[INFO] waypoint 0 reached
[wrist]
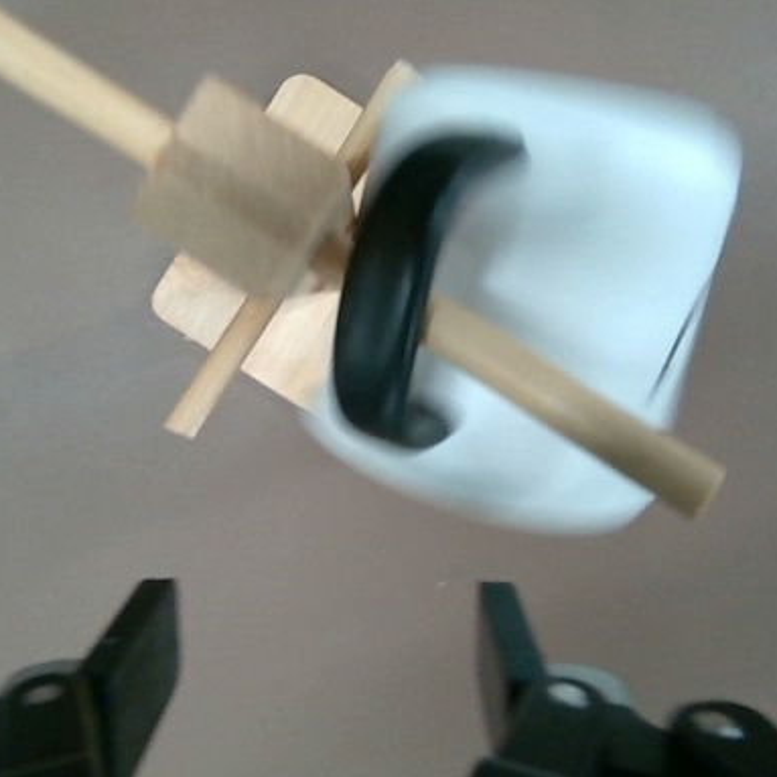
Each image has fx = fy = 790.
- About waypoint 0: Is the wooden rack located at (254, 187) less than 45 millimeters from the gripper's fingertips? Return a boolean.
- false
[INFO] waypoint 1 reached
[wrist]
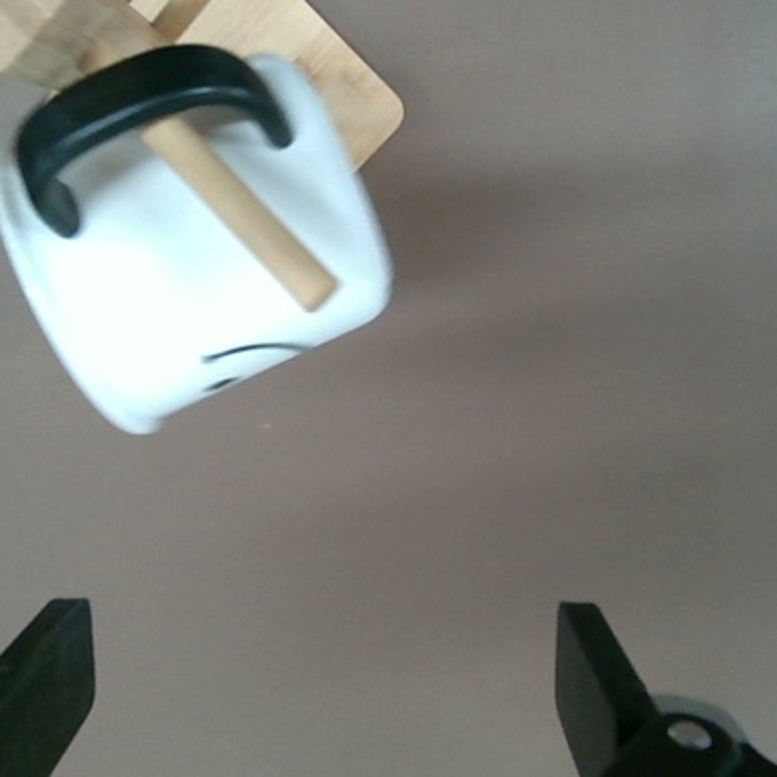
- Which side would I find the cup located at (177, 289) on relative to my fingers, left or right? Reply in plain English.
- Left, no doubt.
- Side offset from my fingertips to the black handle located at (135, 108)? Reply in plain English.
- I'd say 42 millimeters left.
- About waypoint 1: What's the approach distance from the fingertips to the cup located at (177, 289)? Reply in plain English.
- Estimated 46 millimeters.
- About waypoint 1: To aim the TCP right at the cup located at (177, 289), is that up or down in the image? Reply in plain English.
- Needs to go up.
